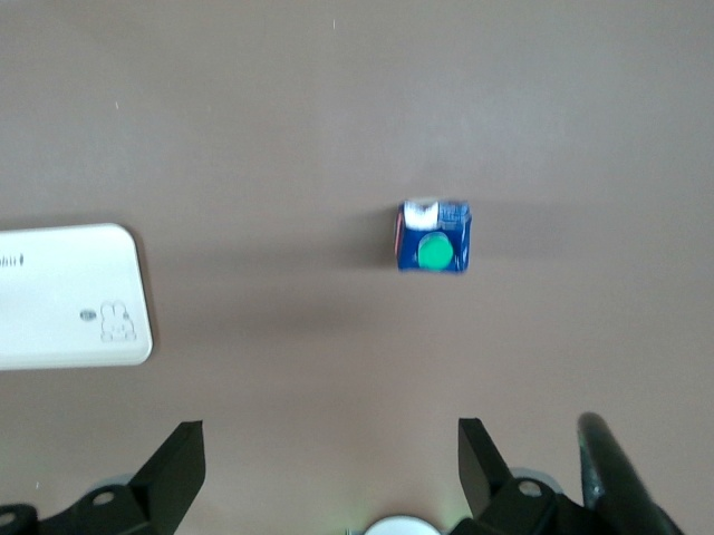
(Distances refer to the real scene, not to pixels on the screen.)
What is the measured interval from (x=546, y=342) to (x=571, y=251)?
0.449ft

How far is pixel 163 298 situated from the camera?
2.157ft

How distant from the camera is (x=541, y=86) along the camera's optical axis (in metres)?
0.557

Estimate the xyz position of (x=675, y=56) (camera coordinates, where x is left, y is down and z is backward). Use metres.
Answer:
(-0.396, -0.268, -0.538)

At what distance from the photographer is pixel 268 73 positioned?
581mm

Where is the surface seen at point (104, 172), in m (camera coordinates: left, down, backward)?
(0.373, -0.142, -0.626)

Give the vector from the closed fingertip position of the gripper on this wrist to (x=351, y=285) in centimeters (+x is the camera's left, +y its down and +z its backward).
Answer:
(0.1, -3.6, -46.7)

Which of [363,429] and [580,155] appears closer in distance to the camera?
[580,155]

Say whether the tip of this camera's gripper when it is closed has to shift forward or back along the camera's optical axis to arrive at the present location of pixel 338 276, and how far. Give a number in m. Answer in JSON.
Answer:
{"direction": "forward", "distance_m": 0.466}

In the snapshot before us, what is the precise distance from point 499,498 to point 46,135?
29.74 inches

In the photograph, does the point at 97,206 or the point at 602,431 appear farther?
the point at 97,206

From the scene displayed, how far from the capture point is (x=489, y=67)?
55.7cm

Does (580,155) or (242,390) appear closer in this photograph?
(580,155)

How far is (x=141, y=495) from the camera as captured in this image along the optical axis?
0.366 feet

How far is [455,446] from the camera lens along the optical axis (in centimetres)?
66.9

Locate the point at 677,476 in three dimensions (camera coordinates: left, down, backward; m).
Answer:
(-0.483, 0.315, -0.651)

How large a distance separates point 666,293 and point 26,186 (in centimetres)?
94.2

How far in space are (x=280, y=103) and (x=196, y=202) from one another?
186 mm

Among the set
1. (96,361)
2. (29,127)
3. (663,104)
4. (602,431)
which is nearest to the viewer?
(602,431)

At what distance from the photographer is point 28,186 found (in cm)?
63.9

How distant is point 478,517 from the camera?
8.7 centimetres

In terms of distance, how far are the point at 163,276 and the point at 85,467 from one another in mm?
381

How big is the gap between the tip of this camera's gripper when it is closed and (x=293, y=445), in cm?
58.1

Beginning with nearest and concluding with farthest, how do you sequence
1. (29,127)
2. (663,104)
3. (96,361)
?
(663,104) < (29,127) < (96,361)

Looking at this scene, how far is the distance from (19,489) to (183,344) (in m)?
0.429

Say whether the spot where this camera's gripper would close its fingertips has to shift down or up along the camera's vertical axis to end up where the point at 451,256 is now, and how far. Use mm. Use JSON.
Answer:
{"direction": "up", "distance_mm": 72}

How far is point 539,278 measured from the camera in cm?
60.7
